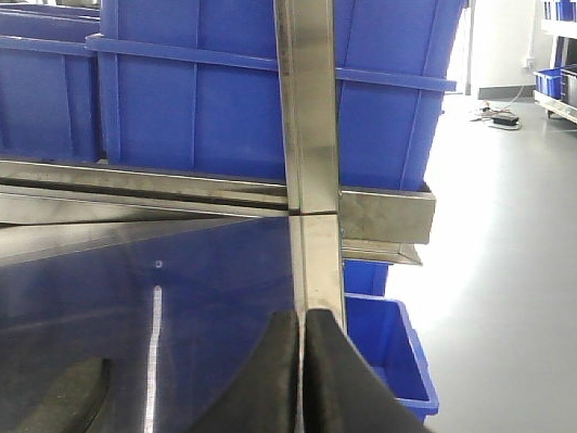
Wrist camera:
| the spot at x=517, y=223 camera distance | 252.9 cm |
| straight-line distance the spot at x=533, y=356 to the spot at x=437, y=283 | 49.9 cm |
| depth reading for the spot at x=408, y=419 | 7.6 cm |
| nearest pick (the spot at x=310, y=138, the spot at x=51, y=389) | the spot at x=51, y=389 |
| the spot at x=77, y=145 vs the spot at x=533, y=356 farther | the spot at x=533, y=356 |
| true distance the spot at x=310, y=138 to the spot at x=77, y=145 | 36.7 cm |
